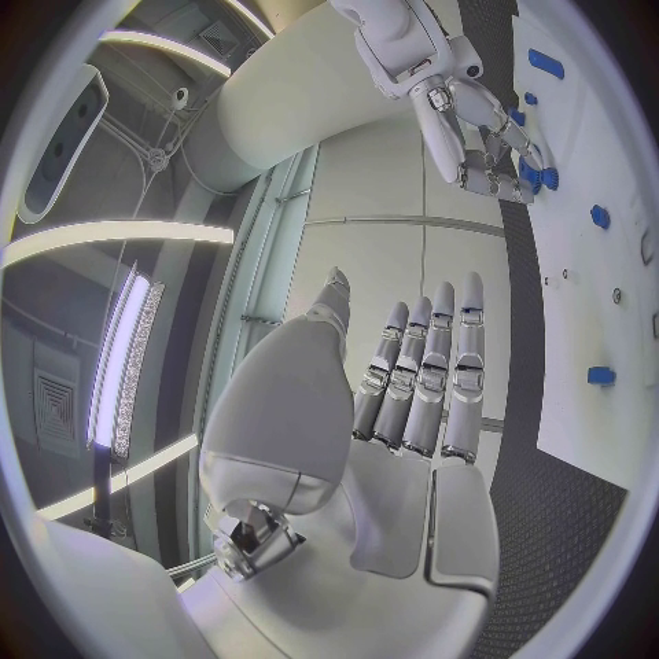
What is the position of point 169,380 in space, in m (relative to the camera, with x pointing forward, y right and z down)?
(1.383, -1.587, 0.374)

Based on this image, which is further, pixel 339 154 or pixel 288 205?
pixel 288 205

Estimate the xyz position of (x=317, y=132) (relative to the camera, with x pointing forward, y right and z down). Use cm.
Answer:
(116.8, -12.0, -128.9)

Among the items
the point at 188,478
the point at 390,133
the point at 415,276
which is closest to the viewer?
the point at 415,276

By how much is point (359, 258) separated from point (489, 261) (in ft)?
2.480

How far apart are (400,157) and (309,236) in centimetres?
82.3

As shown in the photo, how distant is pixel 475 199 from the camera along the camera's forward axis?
0.804 metres

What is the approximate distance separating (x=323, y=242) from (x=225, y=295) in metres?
1.109

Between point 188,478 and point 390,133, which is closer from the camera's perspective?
point 390,133

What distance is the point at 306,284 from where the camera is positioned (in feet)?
4.104

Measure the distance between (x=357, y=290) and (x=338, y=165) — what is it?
3.048 feet

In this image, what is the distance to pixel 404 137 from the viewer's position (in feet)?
3.471

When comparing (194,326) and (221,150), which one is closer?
(221,150)

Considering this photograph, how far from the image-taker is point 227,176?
135.8 centimetres

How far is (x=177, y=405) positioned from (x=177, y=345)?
0.500m

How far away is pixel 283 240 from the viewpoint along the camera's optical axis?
1.918 metres

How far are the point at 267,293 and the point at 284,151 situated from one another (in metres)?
1.132

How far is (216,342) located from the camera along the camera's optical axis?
5.468 ft

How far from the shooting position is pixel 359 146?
1232mm

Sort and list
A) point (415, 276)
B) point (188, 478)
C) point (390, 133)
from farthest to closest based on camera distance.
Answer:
1. point (188, 478)
2. point (390, 133)
3. point (415, 276)

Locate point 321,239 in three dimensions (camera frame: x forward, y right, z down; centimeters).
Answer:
(125.5, -7.6, -52.9)

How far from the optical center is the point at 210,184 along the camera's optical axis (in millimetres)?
1375

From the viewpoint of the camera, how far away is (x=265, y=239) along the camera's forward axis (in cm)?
203.6
